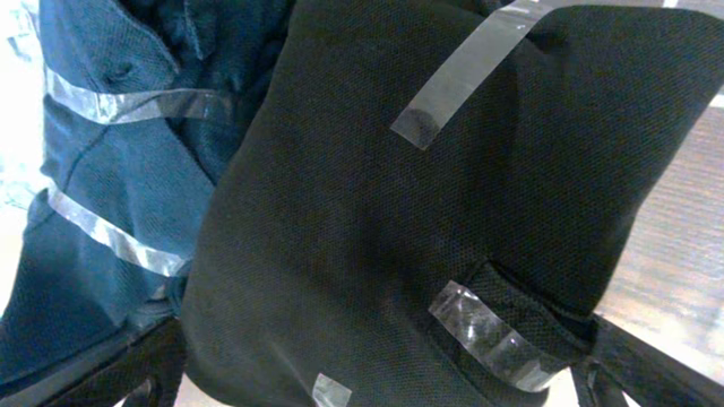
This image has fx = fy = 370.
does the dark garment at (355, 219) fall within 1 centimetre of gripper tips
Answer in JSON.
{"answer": false}
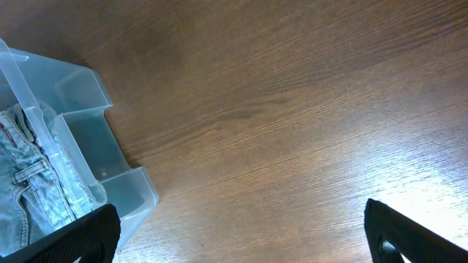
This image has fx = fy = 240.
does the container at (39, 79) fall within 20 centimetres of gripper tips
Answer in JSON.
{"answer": false}
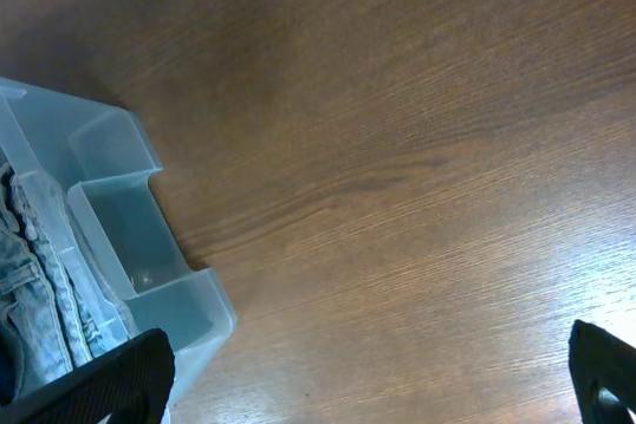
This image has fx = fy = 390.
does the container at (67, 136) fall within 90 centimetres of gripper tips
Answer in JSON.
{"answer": true}
